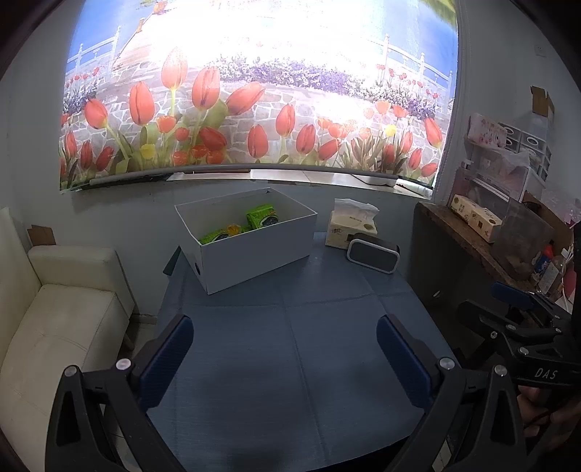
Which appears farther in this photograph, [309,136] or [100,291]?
[100,291]

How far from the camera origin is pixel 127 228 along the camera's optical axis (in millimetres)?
679

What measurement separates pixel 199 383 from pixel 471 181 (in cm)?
116.9

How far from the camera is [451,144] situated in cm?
65.9

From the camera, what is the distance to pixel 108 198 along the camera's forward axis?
1.964 ft

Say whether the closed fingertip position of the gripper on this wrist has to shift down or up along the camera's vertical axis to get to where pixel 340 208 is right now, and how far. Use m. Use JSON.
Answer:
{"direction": "up", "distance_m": 0.152}

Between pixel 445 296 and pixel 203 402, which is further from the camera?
pixel 445 296

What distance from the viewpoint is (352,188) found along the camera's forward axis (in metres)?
0.738

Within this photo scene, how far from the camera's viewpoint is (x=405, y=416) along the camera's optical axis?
0.801ft

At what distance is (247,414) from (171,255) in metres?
0.689

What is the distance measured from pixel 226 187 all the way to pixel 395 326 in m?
0.679

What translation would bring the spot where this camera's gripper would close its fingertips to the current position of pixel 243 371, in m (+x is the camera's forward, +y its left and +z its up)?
(0.177, 0.067, -0.152)

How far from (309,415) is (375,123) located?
802mm

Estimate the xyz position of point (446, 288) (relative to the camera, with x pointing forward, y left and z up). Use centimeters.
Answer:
(120.9, -107.1, -25.3)

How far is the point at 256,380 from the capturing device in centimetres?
29.7

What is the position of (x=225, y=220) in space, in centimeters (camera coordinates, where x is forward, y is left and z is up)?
(60.2, 17.1, 8.5)

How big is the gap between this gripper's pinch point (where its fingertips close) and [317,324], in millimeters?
296

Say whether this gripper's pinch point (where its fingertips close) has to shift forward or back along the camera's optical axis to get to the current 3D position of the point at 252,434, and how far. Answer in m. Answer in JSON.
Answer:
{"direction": "forward", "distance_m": 0.093}

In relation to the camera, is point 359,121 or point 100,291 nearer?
point 359,121

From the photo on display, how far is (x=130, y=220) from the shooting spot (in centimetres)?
66.6

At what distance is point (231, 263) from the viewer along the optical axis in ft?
1.408

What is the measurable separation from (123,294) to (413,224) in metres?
1.308

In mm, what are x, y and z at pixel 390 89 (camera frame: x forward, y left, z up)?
(543, -348, 544)

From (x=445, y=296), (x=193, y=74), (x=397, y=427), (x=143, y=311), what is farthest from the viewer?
(x=445, y=296)

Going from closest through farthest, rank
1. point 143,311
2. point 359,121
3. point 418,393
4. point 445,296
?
1. point 418,393
2. point 359,121
3. point 143,311
4. point 445,296

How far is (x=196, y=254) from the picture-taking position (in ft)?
1.314

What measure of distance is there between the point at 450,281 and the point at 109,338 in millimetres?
1839
